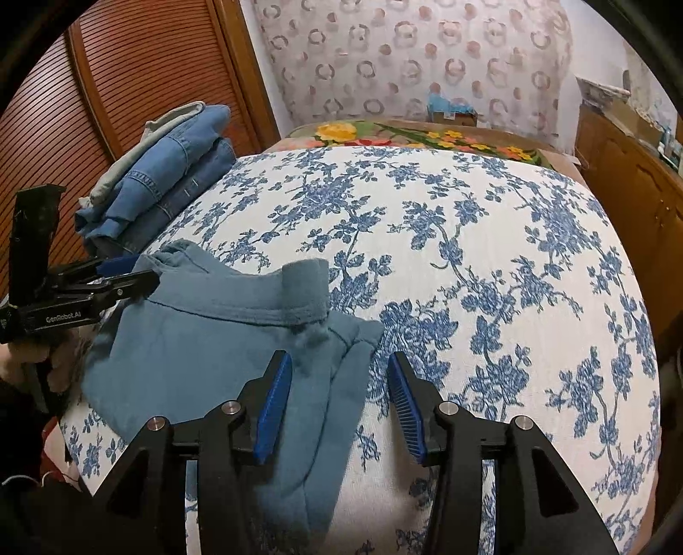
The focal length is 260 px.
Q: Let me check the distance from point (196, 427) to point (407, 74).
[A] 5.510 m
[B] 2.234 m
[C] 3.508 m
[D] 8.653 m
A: [B] 2.234 m
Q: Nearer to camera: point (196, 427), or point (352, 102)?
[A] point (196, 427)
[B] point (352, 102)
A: [A] point (196, 427)
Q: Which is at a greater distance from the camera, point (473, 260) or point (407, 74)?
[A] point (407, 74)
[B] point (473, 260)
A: [A] point (407, 74)
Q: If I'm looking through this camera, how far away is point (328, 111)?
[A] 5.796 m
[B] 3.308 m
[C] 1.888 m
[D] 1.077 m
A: [C] 1.888 m
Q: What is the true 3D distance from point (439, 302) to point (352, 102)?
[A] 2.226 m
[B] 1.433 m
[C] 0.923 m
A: [A] 2.226 m
